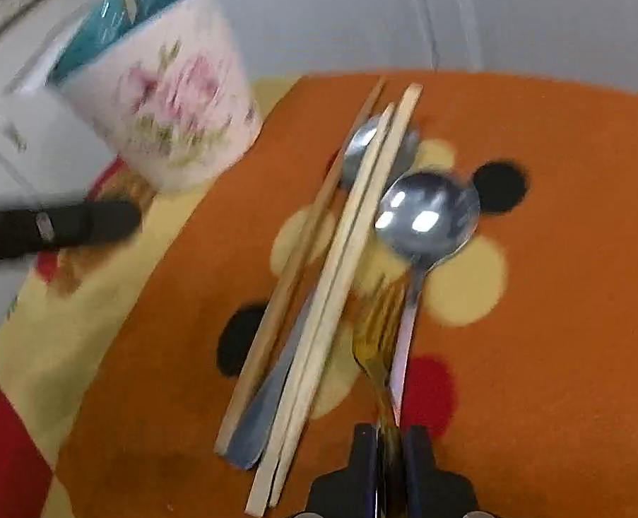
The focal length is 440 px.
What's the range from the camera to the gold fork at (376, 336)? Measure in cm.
15.5 cm from the camera.
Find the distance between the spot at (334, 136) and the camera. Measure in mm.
I'd estimate 252 mm.
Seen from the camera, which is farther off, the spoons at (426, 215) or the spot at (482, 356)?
It would be the spoons at (426, 215).
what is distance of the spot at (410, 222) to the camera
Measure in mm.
Maybe 166 mm.
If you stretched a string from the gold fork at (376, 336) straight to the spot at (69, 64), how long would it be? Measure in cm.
It's about 26.9 cm.
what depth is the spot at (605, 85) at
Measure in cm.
Approximately 48.7 cm.
